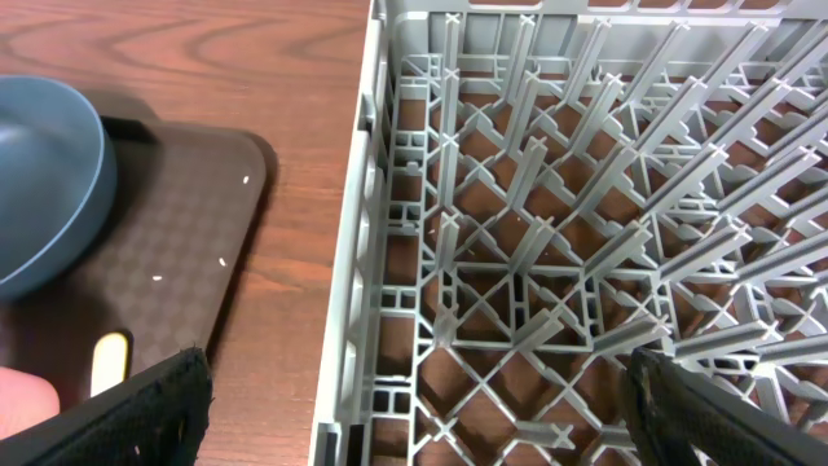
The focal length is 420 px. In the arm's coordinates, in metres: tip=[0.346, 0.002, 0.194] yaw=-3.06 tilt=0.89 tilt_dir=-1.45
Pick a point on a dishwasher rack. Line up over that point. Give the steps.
Dishwasher rack: at (519, 259)
Spot straight below the gripper: (422, 418)
Gap right in the picture ~ 0.065 m
Gap up in the picture ~ 0.095 m
Picture right, in the arm's axes = (cos(yaw), sin(yaw)) = (cos(-3.06), sin(-3.06)) = (-0.997, -0.082)
Picture up, in the arm's axes = (-sin(yaw), cos(yaw)) = (0.082, -0.997)
Move = gap right * picture right + gap up * picture up = 0.065 * (-0.997, -0.082) + 0.095 * (0.082, -0.997) = (-0.057, -0.100) m
Goal = tip + move = (0.346, 0.002) + (-0.057, -0.100) = (0.289, -0.098) m
Distance to move = sqrt((-0.057)**2 + (-0.100)**2) = 0.115 m
Lined up before moving (within 0.02 m)? 0.115 >= 0.02, so no
